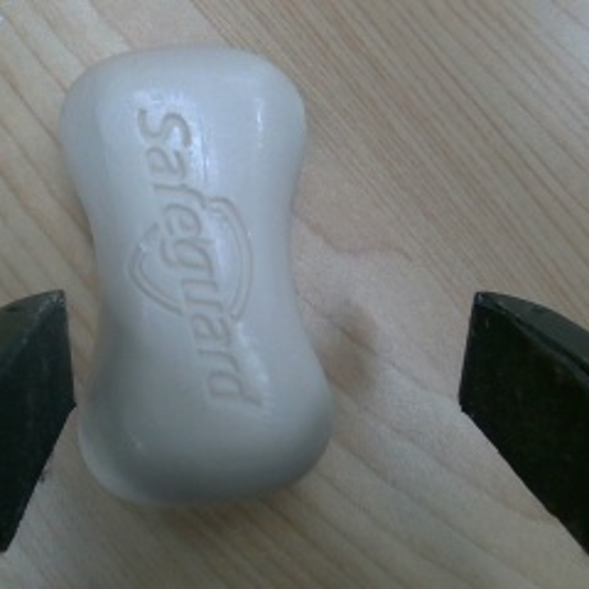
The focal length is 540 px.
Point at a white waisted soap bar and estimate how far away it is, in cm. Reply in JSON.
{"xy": [204, 408], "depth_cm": 9.6}
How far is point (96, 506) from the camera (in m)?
0.12
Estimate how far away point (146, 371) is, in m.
0.10
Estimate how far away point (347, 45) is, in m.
0.13
